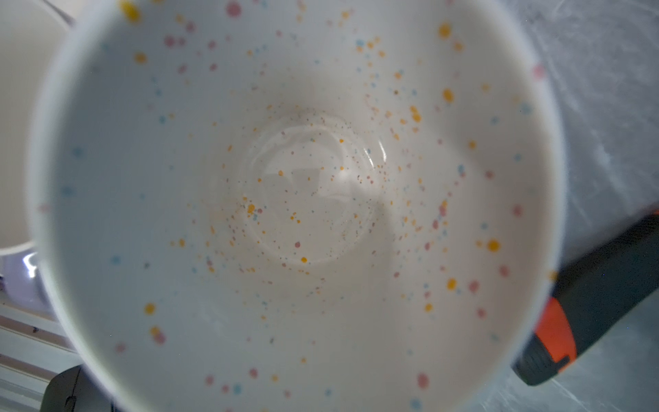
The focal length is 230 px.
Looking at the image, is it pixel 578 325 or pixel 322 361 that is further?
pixel 578 325

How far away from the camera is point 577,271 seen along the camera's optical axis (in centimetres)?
15.1

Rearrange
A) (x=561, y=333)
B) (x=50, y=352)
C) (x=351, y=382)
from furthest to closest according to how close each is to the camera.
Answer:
1. (x=50, y=352)
2. (x=561, y=333)
3. (x=351, y=382)

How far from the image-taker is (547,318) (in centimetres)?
14.5

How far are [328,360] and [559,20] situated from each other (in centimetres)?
23.6

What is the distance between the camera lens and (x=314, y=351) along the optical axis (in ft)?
0.245

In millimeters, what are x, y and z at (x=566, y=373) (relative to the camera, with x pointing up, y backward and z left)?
(-116, -166, -175)

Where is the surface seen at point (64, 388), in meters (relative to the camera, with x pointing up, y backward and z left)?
(-0.125, -0.163, 0.182)

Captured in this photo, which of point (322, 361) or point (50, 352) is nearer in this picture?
point (322, 361)

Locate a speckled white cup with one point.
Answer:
[303, 185]

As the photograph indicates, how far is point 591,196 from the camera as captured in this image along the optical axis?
6.25 inches

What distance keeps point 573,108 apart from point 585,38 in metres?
0.043

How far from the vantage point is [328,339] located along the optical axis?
0.079 meters

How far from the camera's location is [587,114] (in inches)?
6.13

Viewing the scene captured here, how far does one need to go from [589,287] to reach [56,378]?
0.367m

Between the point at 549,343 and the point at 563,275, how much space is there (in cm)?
4.3

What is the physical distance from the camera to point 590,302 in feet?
0.474

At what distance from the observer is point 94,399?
0.161 metres
